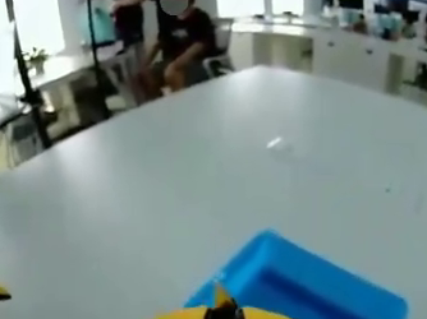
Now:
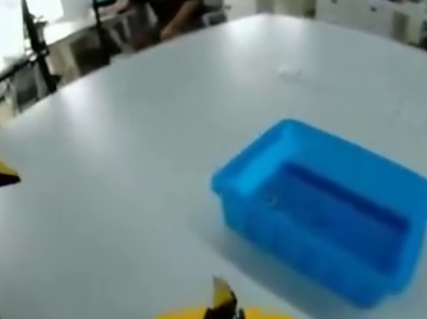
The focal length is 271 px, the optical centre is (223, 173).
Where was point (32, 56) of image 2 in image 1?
[25, 109]
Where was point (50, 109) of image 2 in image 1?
[45, 168]
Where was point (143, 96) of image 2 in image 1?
[132, 170]
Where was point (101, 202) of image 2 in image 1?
[89, 294]
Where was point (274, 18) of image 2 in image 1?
[270, 72]
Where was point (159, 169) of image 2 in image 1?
[143, 264]
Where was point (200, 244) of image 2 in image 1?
out of view
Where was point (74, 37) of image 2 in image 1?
[73, 76]
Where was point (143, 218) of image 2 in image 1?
[128, 317]
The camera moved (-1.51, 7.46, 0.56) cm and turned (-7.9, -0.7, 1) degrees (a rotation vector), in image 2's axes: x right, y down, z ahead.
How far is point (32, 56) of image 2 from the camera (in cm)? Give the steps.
Match in image 1: (25, 109)
Lens distortion: too large to triangulate
Depth by eye ~ 57.2 cm
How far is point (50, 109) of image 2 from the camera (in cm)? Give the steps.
Match in image 1: (45, 168)
Lens distortion: too large to triangulate
Depth by eye ~ 50.4 cm
